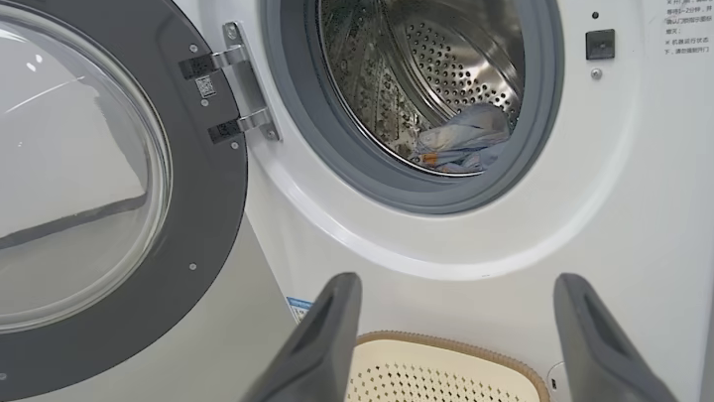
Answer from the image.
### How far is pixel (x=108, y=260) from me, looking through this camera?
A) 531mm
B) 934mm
A

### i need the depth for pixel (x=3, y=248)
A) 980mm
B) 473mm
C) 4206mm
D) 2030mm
B

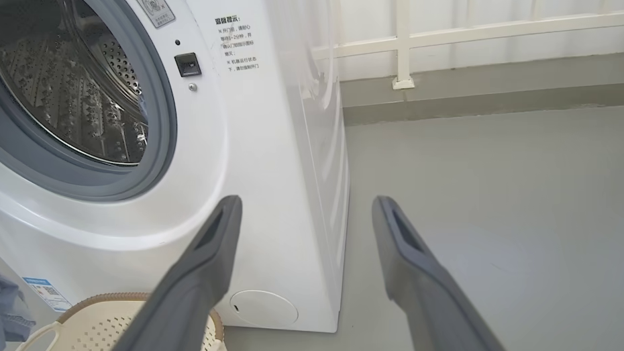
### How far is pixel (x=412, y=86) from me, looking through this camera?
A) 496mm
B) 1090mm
B

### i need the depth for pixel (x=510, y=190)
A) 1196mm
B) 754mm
B

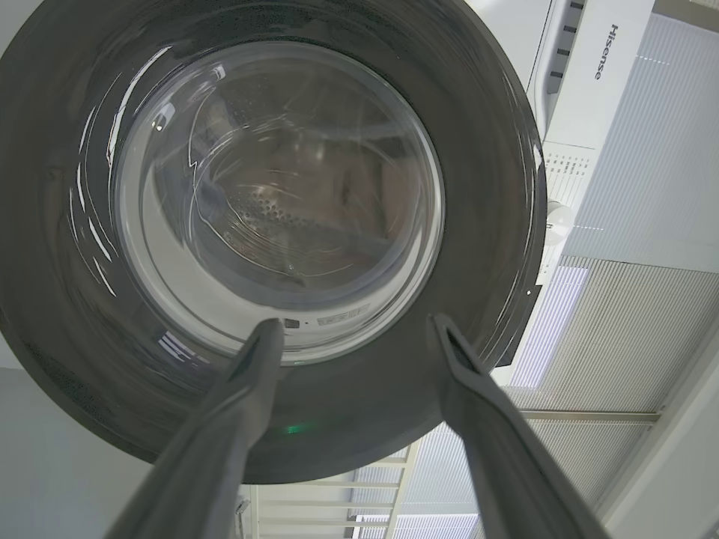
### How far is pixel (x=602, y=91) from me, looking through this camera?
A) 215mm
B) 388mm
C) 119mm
B

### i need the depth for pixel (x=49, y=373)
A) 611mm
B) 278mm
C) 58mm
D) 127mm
B

